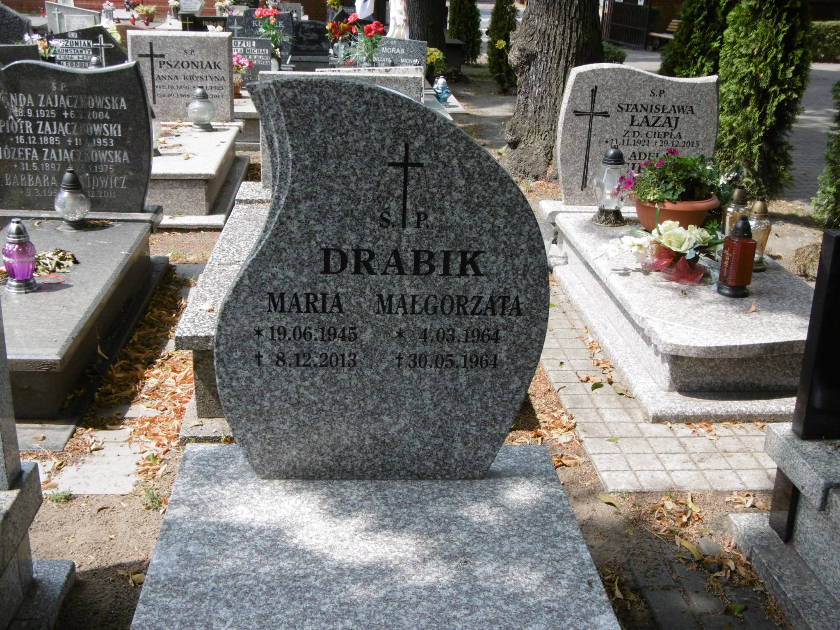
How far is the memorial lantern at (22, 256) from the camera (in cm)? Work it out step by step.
Edge pixels: (16, 218), (22, 293)
Actual size ≈ 25.8 cm
Size in the image = √((22 - 16)² + (293 - 218)²) = 75 px
Focal length ≈ 1040 px
Depth = focal length · actual size / size in the image = 1040 · 25.8 / 75 = 357.8 cm
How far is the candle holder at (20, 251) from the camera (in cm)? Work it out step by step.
Edge pixels: (15, 218), (23, 293)
Actual size ≈ 25.9 cm
Size in the image = √((23 - 15)² + (293 - 218)²) = 75 px
Depth = focal length · actual size / size in the image = 1040 · 25.9 / 75 = 359.1 cm
